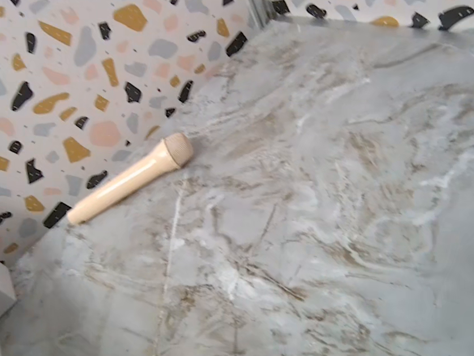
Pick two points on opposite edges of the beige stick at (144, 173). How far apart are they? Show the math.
Actual size ~ 23.1 cm
Opposite edges: (76, 224), (189, 140)
Size in the image = sqrt((189 - 76)**2 + (224 - 140)**2) = 141 px
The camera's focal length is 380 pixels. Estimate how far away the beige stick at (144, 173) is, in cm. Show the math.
Depth = focal length * actual size / size in the image = 380 * 23.1 / 141 = 62.3 cm
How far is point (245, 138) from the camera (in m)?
0.57
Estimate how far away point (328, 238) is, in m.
0.40
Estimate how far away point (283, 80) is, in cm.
62.0
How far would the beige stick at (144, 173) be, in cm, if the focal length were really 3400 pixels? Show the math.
Depth = focal length * actual size / size in the image = 3400 * 23.1 / 141 = 557.0 cm
